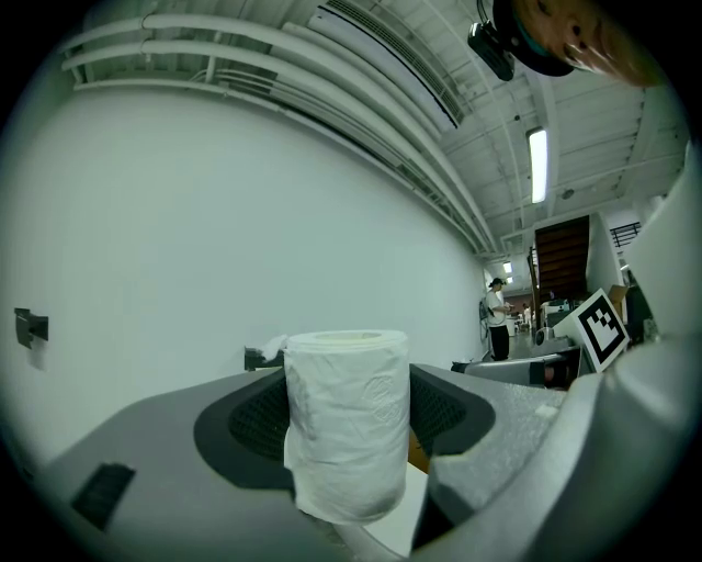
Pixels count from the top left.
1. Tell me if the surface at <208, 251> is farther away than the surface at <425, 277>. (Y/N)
N.
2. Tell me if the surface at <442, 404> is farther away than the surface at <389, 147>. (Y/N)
N.
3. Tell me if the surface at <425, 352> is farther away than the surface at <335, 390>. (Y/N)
Y.
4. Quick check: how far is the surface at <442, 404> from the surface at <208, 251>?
0.832m.
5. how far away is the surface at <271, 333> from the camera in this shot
0.670m.
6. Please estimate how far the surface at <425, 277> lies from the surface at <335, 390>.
1.717m.
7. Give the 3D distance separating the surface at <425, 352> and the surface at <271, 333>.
1.326m.
